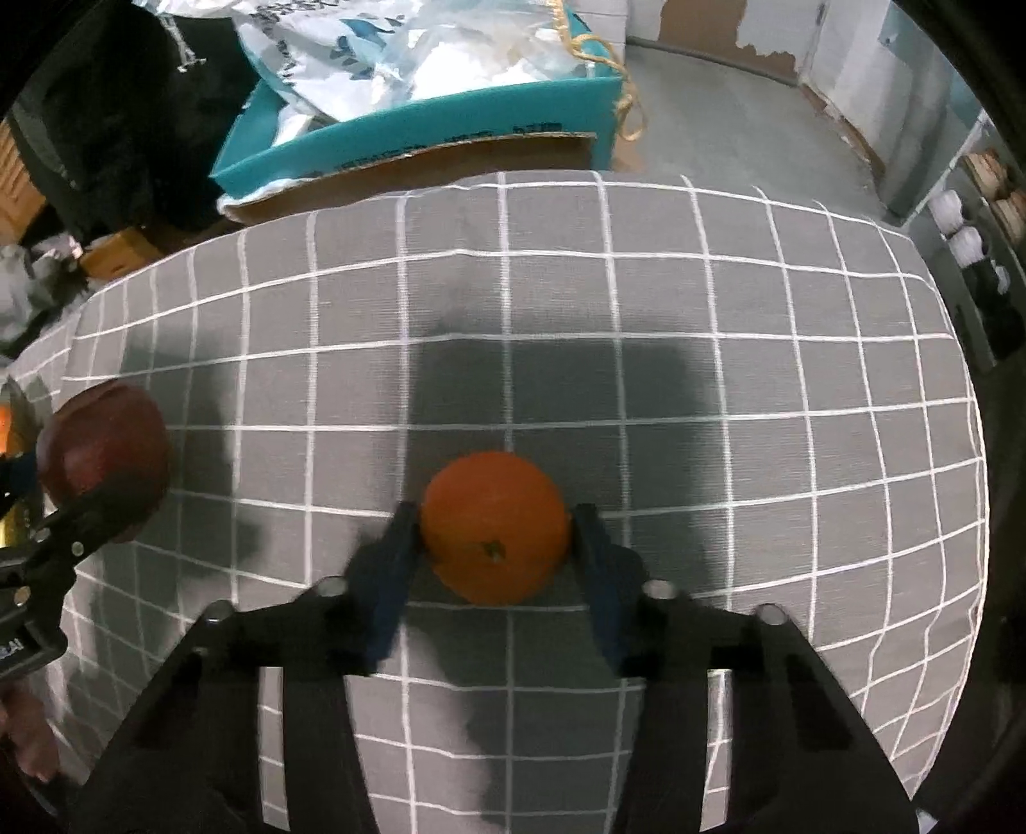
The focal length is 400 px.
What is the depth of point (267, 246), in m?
0.146
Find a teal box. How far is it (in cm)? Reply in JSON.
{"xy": [568, 105], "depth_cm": 22.6}
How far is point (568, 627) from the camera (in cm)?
12.1
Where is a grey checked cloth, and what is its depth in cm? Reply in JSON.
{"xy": [746, 374], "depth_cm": 13.1}
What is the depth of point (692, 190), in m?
0.134
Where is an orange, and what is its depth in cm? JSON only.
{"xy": [493, 514], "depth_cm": 9.8}
